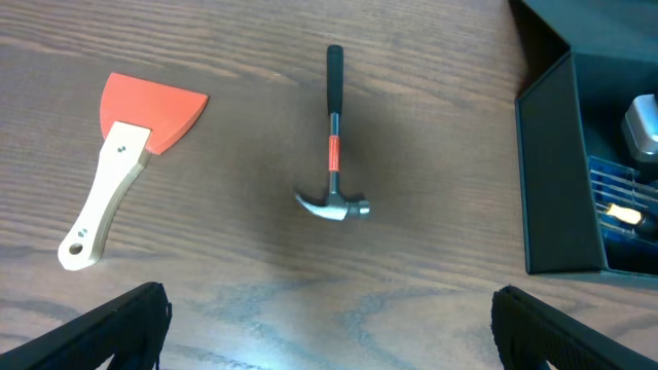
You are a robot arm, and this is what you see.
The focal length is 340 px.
Give the depth of the orange scraper relative to the camera. I need it in centimeters. Roughly is fine. Answer: about 31 cm
Where is the orange scraper left-right relative to the gripper fingers, and how far in centimeters? Roughly is fine. Answer: left by 17 cm
What's the forward offset of the hammer handle seen at 334,50 from the fingertips along the tool axis in centimeters? Roughly is fine. Answer: about 30 cm
Calculate the gripper-frame translation, excluding approach, that aligns the gripper with the hammer handle seen at 334,50. I need it in centimeters. Roughly is fine. Answer: right by 0 cm, up by 5 cm
